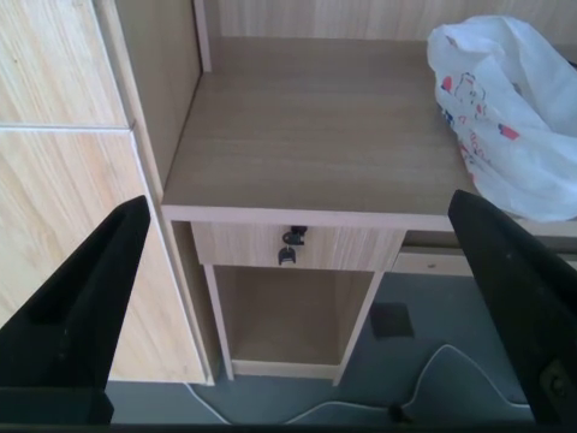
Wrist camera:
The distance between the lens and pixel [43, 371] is 6.9 centimeters.
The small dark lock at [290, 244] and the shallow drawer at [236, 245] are 7.6 centimeters apart.
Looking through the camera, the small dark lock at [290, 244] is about 53.4 centimeters away.
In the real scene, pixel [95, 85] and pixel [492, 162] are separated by 45.1 centimeters, point to point.
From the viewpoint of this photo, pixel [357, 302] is 74.8 centimeters away.
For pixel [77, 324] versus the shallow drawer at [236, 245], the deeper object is the shallow drawer at [236, 245].
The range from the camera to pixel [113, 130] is 38.8 centimeters.
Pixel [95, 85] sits 35.2 centimeters from the camera.
